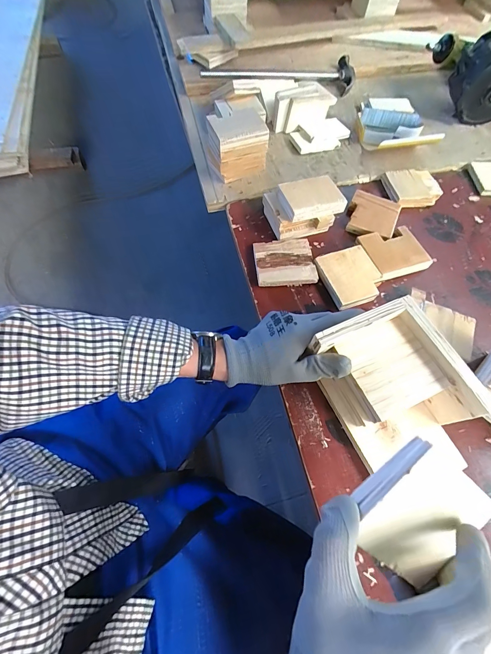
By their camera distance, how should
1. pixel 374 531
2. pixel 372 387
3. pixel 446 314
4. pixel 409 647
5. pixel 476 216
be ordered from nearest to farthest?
pixel 409 647, pixel 374 531, pixel 372 387, pixel 446 314, pixel 476 216

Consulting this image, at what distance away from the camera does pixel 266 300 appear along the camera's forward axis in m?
0.442

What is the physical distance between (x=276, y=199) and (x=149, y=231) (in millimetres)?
1018

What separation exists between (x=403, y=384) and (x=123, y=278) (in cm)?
131.8

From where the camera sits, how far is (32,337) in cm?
26.7

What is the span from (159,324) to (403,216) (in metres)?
0.464

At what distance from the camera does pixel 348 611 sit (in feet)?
0.576

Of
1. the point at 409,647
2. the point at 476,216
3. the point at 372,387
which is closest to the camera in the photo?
the point at 409,647

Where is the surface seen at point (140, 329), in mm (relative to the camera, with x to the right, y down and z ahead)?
(-115, 2, 318)

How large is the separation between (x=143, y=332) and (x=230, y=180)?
36.7 cm

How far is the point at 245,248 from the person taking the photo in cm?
47.7

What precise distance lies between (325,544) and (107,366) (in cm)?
24.6

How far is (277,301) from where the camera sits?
1.456 feet

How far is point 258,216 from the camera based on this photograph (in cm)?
51.4

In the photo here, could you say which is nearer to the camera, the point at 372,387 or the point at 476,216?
the point at 372,387

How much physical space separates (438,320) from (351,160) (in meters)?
0.378

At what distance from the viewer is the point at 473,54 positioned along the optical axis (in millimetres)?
583

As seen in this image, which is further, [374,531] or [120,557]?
[120,557]

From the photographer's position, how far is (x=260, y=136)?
49.8 cm

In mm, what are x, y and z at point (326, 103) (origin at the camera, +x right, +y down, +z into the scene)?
(167, -463, 603)

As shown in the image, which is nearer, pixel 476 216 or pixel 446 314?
pixel 446 314

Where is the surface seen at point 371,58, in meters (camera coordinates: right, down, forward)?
(0.310, -0.664, 0.720)

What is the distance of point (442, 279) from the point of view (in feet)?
1.519
